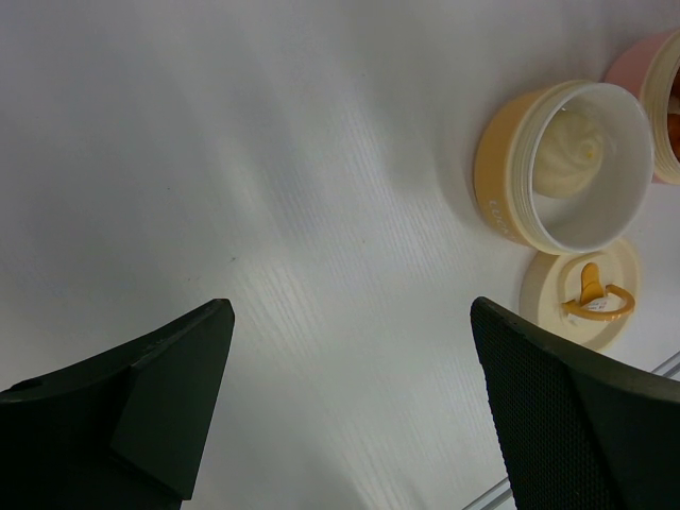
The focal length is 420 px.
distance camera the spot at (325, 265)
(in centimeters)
27.5 cm.
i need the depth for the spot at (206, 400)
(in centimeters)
12.6 cm.
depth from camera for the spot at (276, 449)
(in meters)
0.291 m.
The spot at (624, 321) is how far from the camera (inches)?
14.3 in.
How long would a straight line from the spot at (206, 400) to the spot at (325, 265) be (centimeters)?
15.7 cm.
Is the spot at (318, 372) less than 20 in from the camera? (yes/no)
Yes.
